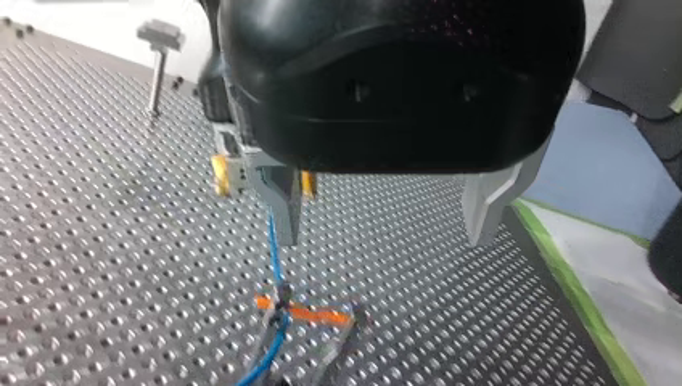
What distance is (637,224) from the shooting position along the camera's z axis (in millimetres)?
943

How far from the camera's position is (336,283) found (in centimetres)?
46.4

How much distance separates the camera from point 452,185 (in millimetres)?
783

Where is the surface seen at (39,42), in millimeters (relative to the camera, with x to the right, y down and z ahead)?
(-427, -225, 684)

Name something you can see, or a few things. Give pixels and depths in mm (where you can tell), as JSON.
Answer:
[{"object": "flat-headed post", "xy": [160, 49], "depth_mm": 555}, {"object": "clip post", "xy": [282, 309], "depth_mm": 401}, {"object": "cable", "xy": [274, 248]}]

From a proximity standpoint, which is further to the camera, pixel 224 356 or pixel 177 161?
pixel 177 161

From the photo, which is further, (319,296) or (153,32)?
(153,32)

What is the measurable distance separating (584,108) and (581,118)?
0.156ft

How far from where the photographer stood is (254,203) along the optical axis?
20.91 inches

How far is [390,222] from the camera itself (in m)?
0.60

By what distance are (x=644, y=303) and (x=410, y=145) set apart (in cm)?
74.4

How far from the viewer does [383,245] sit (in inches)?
21.82

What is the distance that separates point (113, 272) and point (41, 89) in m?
0.32

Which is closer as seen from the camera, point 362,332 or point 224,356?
point 224,356

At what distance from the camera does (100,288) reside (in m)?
0.36

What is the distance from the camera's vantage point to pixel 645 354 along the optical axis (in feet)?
1.86

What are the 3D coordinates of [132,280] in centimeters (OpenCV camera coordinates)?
(-16.3, 5.9, 37.7)

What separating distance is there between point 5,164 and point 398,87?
47.3 cm
